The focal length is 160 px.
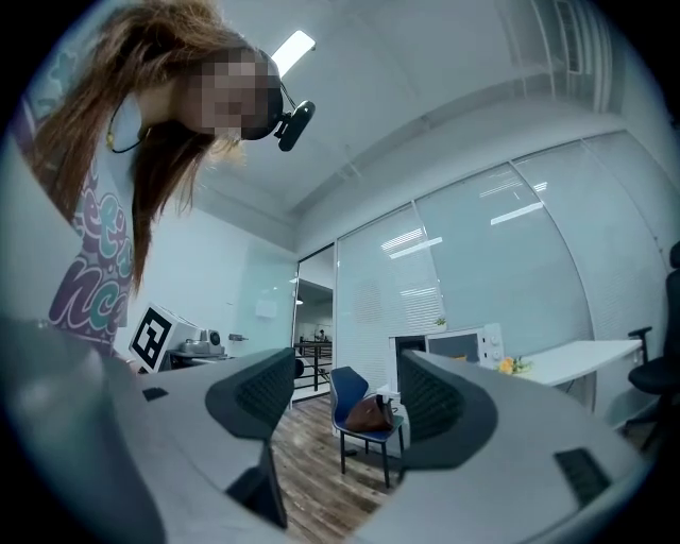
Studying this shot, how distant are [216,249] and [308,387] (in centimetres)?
272.9

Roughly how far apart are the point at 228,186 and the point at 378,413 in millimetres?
3233

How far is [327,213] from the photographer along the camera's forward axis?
2447 mm

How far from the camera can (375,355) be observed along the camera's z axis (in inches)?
50.97

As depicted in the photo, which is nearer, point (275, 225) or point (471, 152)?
point (471, 152)

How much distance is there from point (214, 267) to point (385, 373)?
2.18 m

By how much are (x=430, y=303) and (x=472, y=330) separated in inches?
18.35

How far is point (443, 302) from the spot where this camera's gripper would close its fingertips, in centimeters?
124.0

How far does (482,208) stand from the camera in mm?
1015

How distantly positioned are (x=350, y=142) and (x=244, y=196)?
180.3 cm

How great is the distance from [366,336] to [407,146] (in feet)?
8.03

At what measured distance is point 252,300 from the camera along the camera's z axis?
189.1 cm

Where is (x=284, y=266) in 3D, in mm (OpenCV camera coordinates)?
(-926, -93, 2425)

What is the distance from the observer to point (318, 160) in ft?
6.63

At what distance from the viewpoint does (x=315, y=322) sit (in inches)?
83.58

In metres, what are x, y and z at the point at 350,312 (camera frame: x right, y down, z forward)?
(0.072, 0.422, 1.618)

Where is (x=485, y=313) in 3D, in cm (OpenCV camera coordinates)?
(95.4, 28.2, 84.8)

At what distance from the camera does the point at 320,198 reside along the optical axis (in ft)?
8.95

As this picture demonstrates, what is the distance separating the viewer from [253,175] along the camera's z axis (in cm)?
214.3

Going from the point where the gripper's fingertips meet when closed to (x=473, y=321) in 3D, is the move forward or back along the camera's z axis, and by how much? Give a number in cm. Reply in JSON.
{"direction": "forward", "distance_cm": 78.3}

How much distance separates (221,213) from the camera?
1.87 m

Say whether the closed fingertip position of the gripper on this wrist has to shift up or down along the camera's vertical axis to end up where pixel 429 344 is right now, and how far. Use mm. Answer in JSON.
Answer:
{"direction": "down", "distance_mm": 368}

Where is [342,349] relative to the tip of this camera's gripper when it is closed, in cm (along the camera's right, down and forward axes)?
(0.2, 72.9, 142.3)

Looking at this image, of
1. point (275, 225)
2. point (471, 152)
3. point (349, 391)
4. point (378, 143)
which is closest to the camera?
point (349, 391)

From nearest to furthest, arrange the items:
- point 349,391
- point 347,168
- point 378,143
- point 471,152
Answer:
1. point 349,391
2. point 471,152
3. point 378,143
4. point 347,168

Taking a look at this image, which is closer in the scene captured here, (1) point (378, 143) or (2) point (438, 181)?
(2) point (438, 181)

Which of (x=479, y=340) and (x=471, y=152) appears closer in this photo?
(x=479, y=340)
